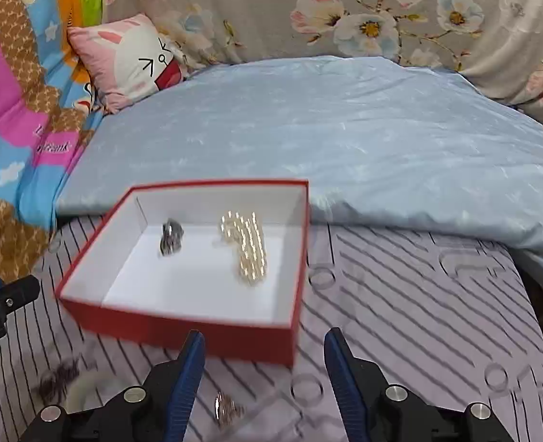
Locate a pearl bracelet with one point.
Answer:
(246, 249)

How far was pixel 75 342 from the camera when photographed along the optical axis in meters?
0.25

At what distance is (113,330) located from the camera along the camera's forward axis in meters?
0.24

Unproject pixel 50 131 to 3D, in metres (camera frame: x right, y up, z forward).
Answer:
(-0.520, 0.238, 0.545)

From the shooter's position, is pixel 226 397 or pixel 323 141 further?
pixel 323 141

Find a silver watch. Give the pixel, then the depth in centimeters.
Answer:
[171,239], 34.8 centimeters

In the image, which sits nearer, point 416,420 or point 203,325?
point 416,420

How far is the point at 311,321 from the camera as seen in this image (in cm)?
25.6

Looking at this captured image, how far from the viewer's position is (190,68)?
1011mm

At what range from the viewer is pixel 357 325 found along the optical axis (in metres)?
0.25

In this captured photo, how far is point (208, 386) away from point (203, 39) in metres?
1.10

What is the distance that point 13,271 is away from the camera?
1.232 ft

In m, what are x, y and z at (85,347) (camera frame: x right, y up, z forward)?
(-0.197, -0.125, 0.246)

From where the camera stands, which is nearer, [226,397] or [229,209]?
[226,397]

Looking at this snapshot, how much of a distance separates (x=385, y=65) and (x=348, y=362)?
3.341 ft

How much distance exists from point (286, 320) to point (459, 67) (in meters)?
1.07

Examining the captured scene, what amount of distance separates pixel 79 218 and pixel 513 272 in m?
0.65

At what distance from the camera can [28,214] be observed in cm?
40.4

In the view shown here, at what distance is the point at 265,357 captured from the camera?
21.9 centimetres
